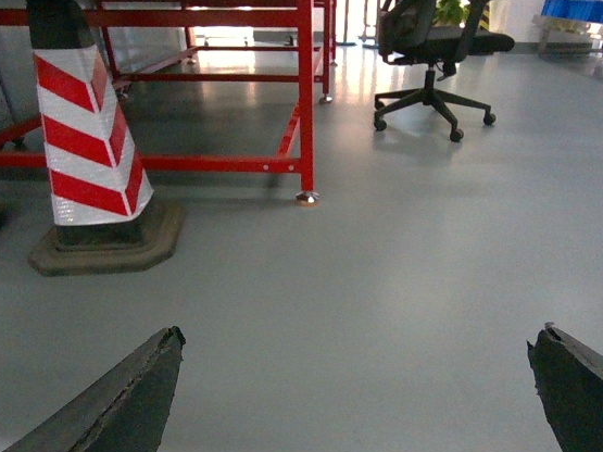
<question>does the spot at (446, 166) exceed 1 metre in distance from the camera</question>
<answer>Yep</answer>
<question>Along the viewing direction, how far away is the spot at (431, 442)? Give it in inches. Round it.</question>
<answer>28</answer>
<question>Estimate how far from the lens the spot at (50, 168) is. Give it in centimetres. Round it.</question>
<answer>110</answer>
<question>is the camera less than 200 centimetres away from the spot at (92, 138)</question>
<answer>Yep</answer>
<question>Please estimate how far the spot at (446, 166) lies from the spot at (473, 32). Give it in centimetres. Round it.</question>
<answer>61</answer>
